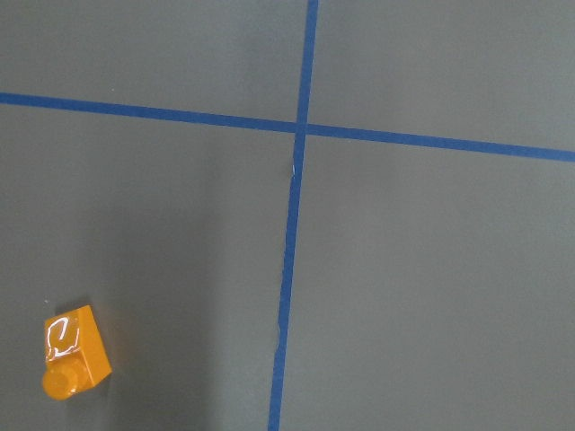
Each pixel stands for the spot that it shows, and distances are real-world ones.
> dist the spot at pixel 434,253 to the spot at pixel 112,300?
0.296 m
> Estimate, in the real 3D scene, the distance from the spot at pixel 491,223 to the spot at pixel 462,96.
0.124 m
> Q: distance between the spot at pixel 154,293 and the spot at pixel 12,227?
0.139 m
